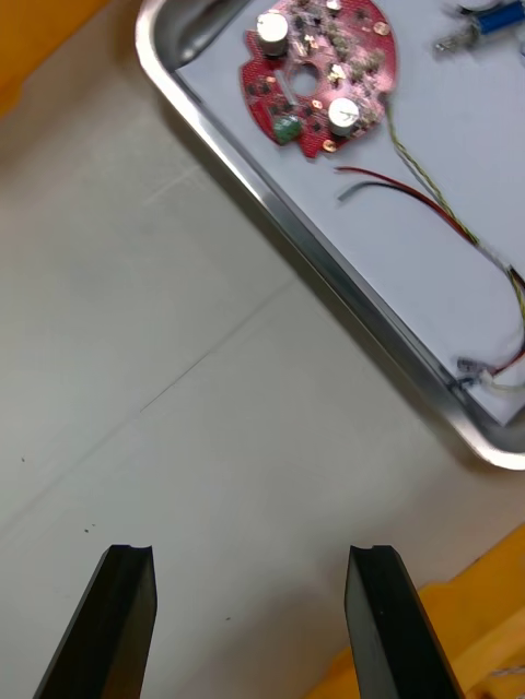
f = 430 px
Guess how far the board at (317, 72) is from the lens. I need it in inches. ~10.2 inches
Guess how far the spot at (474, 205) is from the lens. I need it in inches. ~10.5 inches
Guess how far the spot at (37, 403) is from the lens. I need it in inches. ~10.7 inches
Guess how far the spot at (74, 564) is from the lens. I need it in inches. ~10.9 inches
